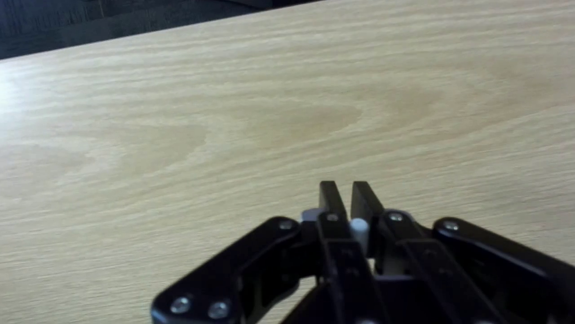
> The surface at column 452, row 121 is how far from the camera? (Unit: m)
approximately 0.268 meters
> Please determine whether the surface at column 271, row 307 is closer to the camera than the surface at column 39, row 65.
yes
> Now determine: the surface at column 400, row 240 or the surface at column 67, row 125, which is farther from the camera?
the surface at column 67, row 125
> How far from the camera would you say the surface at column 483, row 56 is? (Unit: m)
approximately 0.262 meters
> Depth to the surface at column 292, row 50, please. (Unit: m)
approximately 0.266 meters
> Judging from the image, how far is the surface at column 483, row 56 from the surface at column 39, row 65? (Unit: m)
approximately 0.360 meters
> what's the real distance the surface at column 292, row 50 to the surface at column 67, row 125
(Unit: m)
approximately 0.197 meters
